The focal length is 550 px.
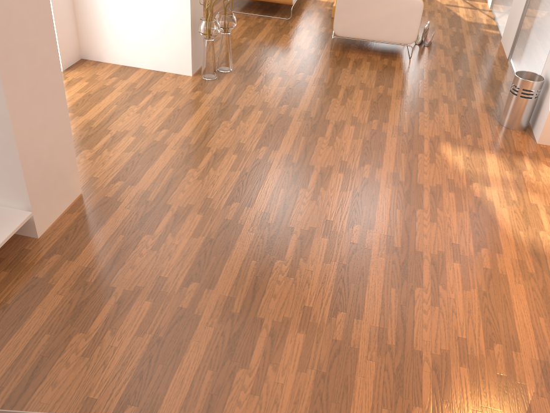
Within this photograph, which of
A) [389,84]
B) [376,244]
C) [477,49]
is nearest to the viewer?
[376,244]

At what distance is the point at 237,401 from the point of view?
94.5 inches

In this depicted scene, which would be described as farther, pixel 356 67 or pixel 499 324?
pixel 356 67

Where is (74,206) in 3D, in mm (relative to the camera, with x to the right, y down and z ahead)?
(-1250, 1, 3492)

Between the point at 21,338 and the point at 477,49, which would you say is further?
the point at 477,49

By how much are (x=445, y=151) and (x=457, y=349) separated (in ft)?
6.93

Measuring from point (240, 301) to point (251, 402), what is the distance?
62 centimetres

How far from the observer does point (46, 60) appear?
300 centimetres

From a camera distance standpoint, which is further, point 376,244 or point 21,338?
point 376,244

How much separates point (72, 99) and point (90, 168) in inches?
45.4

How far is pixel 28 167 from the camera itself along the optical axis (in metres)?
3.00

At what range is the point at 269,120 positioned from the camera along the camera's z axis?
4664 mm

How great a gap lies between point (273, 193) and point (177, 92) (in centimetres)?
177

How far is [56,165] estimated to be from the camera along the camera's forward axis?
327 centimetres

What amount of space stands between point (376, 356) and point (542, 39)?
12.9 feet

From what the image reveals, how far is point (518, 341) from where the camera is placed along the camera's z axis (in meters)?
2.79

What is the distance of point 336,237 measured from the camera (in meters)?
3.41

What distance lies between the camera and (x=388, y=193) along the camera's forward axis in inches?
152

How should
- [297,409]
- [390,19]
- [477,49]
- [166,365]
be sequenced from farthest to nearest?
[477,49] > [390,19] > [166,365] > [297,409]

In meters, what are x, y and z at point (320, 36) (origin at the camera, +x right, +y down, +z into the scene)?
(0.54, -2.01, 6.59)

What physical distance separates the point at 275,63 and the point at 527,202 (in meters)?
2.95

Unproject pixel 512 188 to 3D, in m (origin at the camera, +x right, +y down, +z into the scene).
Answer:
(1.74, -0.13, 4.03)

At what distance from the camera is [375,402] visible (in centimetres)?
244
